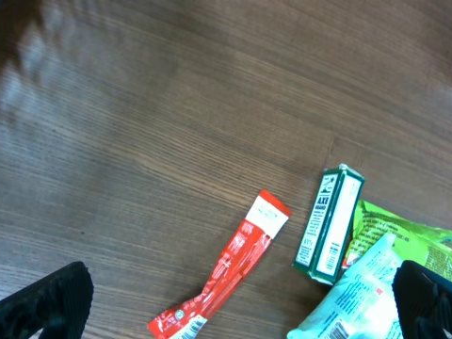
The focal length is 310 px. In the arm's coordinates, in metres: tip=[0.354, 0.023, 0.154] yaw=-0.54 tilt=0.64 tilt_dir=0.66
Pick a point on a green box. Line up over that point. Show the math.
Green box: at (329, 231)
Spot straight below the gripper: (190, 236)
Offset right in the image ≈ 0.109 m
Offset up in the image ≈ 0.006 m
Image right, in the arm's axes = (cos(yaw), sin(yaw)) = (cos(-0.54), sin(-0.54)) = (0.858, -0.514)
Image up, in the arm's axes = (-sin(yaw), cos(yaw)) = (0.514, 0.858)
Move = offset right × image right + offset up × image up = 0.109 × (0.858, -0.514) + 0.006 × (0.514, 0.858) = (0.097, -0.051) m
New position = tip + move = (0.354, 0.023) + (0.097, -0.051) = (0.451, -0.028) m
Distance to move = √(0.097² + (-0.051)²) = 0.110 m
Lined up to begin with (within 0.02 m)? 0.110 ≥ 0.02, so no
